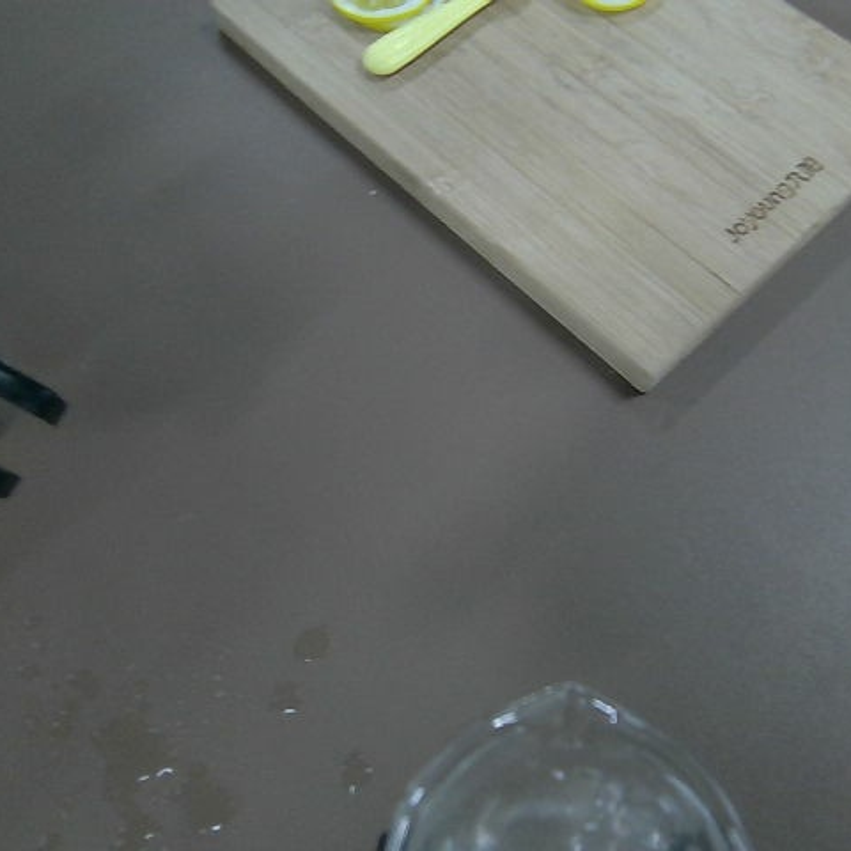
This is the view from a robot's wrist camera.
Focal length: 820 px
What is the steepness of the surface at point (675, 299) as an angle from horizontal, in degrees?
2
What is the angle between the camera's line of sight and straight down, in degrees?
24
